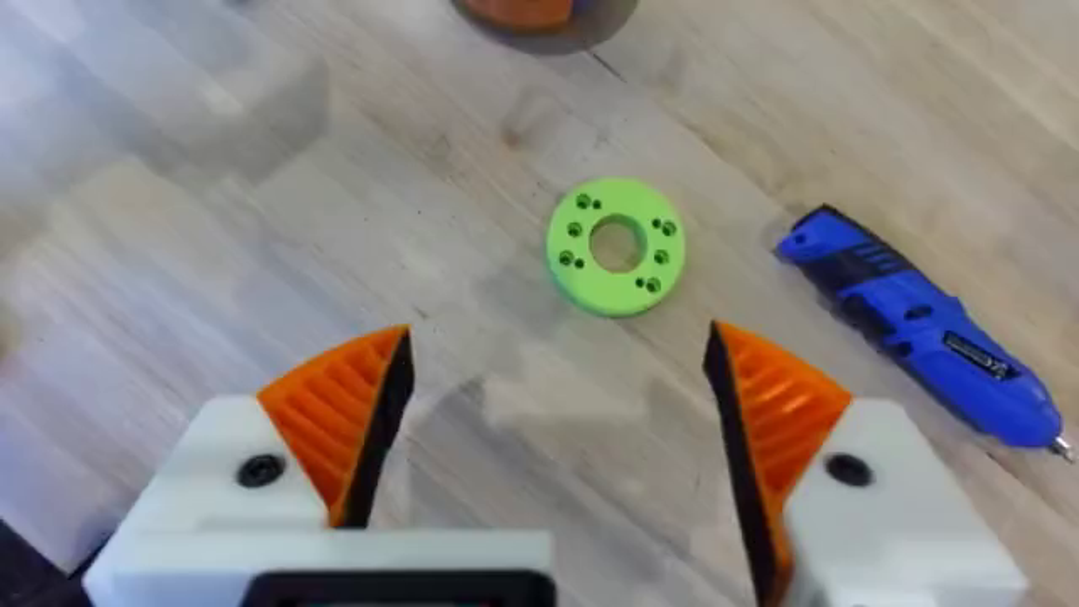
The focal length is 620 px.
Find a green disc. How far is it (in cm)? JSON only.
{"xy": [612, 294], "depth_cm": 38.4}
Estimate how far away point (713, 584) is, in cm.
38.1
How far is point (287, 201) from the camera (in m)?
0.398
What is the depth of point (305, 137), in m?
0.405
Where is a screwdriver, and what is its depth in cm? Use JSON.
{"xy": [907, 317], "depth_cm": 37.8}
